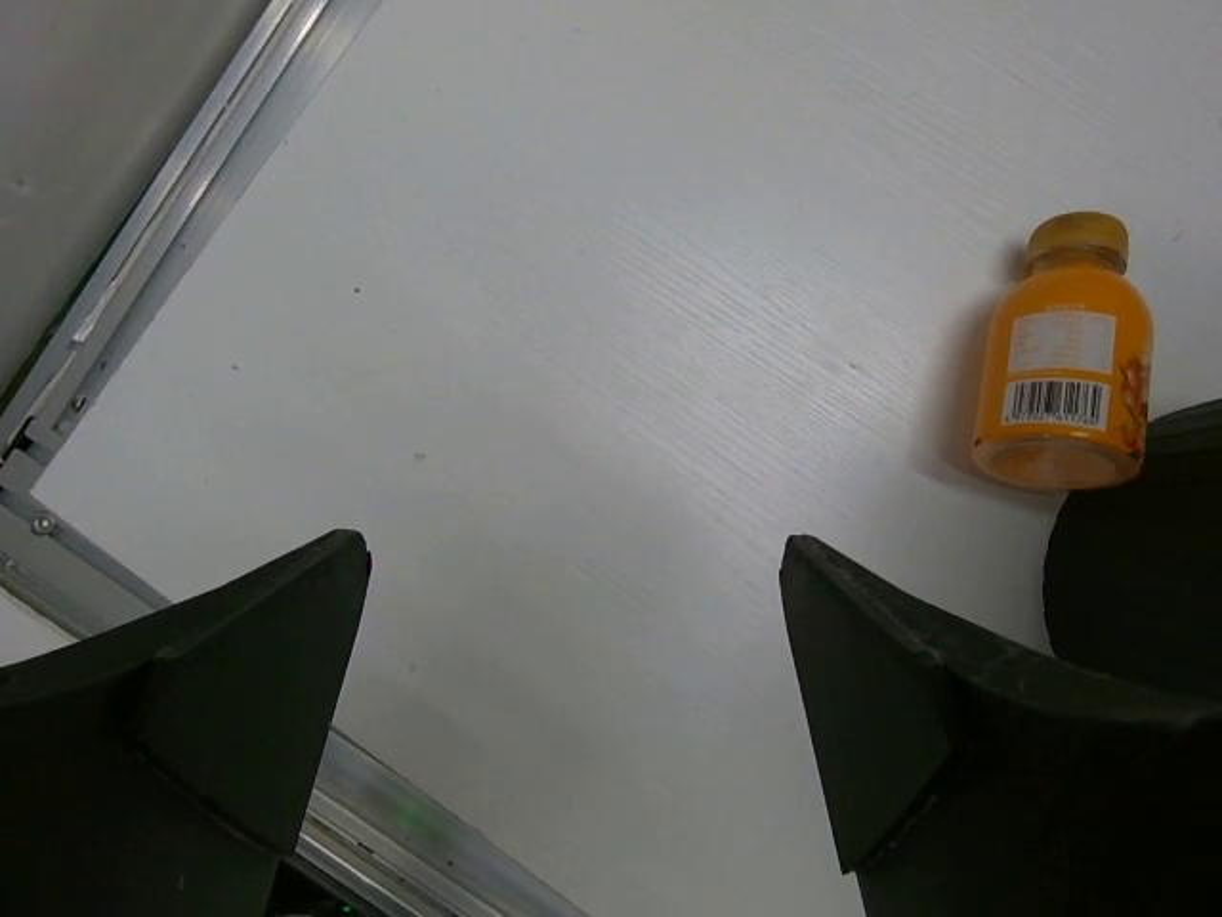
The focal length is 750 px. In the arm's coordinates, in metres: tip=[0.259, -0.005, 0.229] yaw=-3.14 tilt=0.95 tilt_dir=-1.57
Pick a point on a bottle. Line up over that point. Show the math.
Bottle: at (1072, 335)
Where the gripper would land: (585, 530)
Offset right in the picture ≈ 0.196 m
Offset up in the picture ≈ 0.080 m
Picture right, in the arm's axes = (cos(yaw), sin(yaw)) = (cos(-3.14), sin(-3.14)) = (-1.000, -0.002)
Picture up, in the arm's axes = (-sin(yaw), cos(yaw)) = (0.002, -1.000)
Move = offset right × picture right + offset up × picture up = 0.196 × (-1.000, -0.002) + 0.080 × (0.002, -1.000) = (-0.196, -0.080) m
Goal = tip + move = (0.259, -0.005) + (-0.196, -0.080) = (0.063, -0.085) m
Length of the move = √((-0.196)² + (-0.080)²) = 0.212 m
Lined up before the move (within 0.02 m)? 0.212 ≥ 0.02, so no
